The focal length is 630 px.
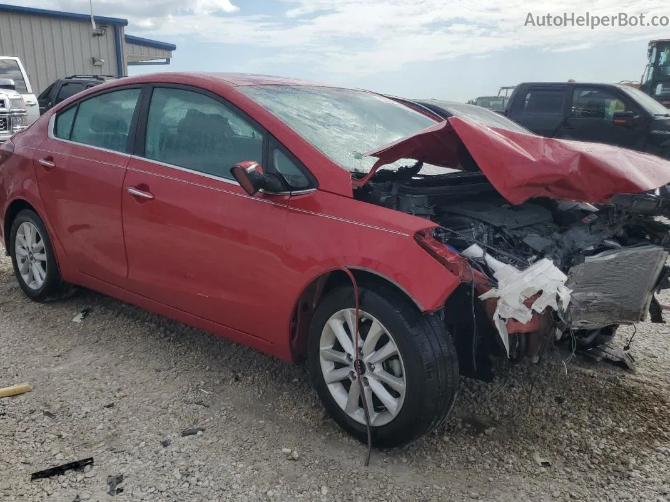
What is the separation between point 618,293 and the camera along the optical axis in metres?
2.83

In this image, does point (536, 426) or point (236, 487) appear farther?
point (536, 426)

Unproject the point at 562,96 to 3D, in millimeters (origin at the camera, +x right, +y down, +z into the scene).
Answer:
(3943, -2672, 10975)

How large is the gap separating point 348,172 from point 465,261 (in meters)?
0.71

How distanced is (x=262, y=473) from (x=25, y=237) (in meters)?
2.96

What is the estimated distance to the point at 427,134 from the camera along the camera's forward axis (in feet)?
10.00

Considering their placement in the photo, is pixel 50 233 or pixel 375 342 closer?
pixel 375 342

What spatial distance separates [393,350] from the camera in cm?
274

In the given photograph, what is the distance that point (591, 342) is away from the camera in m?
3.72

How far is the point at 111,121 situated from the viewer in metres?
3.97

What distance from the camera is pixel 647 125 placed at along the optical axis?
10386 millimetres

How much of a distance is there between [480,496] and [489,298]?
0.83m

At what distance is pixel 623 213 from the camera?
3.16 meters

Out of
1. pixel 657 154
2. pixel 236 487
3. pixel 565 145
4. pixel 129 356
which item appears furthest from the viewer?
pixel 657 154

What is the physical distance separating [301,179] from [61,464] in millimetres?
1695

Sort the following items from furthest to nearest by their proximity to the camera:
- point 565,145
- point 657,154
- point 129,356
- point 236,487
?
point 657,154
point 129,356
point 565,145
point 236,487

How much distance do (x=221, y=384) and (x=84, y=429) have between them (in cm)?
77

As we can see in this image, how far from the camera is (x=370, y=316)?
2.77 m

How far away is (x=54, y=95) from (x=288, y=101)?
447 inches

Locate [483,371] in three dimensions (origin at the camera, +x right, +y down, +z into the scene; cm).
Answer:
(69, 56, 290)

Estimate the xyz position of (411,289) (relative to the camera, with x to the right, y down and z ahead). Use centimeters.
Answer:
(32, 16, 262)

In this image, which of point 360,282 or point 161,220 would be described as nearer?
point 360,282

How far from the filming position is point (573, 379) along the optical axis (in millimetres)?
3618
